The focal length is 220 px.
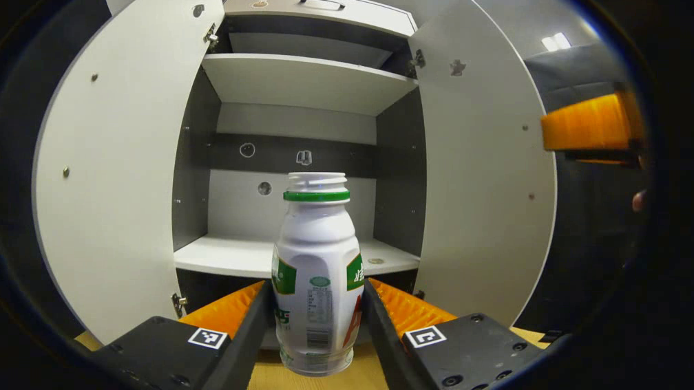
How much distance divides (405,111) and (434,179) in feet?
0.784

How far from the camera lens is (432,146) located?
1.328 feet

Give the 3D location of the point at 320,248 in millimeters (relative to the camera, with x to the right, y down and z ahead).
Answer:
(-13, 32, 111)

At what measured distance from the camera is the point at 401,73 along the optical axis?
498mm

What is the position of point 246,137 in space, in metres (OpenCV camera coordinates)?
(-0.286, -0.185, 0.565)

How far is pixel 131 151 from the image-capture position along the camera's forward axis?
6.16 inches

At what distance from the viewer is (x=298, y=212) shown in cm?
11.9

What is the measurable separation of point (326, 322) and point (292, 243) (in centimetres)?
6.1

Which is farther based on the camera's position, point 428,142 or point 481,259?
point 428,142

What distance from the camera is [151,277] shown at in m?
0.197

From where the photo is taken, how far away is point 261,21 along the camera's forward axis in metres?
0.339

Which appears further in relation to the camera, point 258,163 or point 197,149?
point 258,163

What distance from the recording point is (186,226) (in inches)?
14.67

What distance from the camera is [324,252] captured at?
0.110 m

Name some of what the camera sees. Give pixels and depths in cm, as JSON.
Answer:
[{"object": "bottle", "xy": [317, 272], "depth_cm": 11.0}]

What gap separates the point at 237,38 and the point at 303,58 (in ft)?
0.858

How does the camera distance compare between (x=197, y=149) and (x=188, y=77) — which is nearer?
(x=188, y=77)

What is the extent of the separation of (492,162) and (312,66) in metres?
0.399
